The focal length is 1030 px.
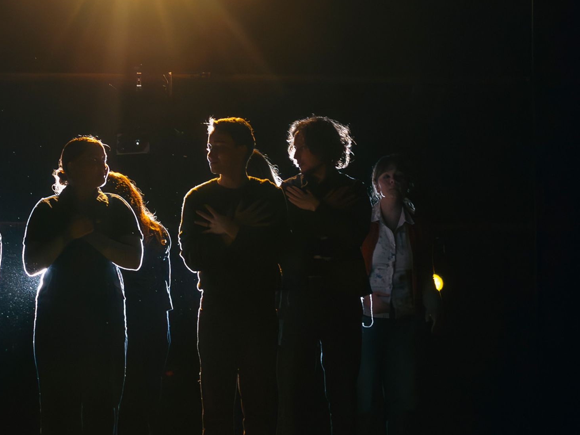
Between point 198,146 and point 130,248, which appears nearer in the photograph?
point 130,248

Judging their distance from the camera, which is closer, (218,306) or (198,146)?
(218,306)

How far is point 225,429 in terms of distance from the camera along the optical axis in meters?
4.32

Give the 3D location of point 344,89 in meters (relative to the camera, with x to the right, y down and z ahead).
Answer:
(0.31, -0.73, 6.01)

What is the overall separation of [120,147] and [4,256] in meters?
0.91

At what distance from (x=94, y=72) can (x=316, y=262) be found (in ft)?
6.71

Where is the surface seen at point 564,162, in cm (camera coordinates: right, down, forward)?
(153, -31, 603)

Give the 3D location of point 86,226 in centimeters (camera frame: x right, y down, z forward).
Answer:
(-81, 3, 405)

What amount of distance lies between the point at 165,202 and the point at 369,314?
4.70ft

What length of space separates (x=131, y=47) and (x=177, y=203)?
940 millimetres

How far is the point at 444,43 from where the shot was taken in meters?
6.10

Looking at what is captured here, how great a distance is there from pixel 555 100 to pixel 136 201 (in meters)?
2.68

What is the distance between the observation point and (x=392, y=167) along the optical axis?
5249mm

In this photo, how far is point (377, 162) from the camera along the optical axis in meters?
5.44

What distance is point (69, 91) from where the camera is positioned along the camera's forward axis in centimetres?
582

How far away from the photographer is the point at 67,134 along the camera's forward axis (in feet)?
19.2

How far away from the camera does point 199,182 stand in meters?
6.00

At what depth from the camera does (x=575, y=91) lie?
19.8 ft

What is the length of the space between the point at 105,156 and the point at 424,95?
2.33 meters

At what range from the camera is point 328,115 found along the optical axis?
19.7 feet
